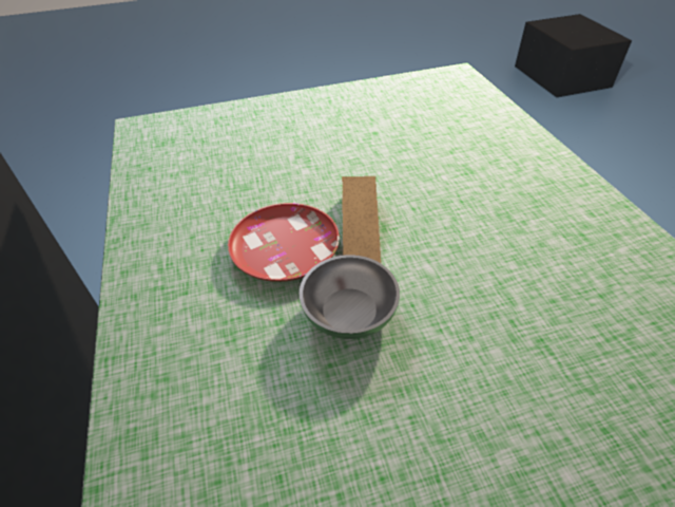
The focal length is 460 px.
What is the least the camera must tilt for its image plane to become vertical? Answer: About 46°
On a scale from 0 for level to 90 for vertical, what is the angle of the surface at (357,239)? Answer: About 15°
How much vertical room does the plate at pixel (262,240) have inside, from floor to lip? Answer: About 13 mm
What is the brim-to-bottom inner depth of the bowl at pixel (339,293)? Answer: About 34 mm
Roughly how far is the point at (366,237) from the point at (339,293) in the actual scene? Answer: About 97 mm
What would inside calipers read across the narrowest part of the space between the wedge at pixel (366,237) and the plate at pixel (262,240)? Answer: About 6 mm
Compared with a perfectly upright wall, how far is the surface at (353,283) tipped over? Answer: About 54°
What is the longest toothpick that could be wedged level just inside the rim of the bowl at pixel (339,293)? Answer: About 106 mm
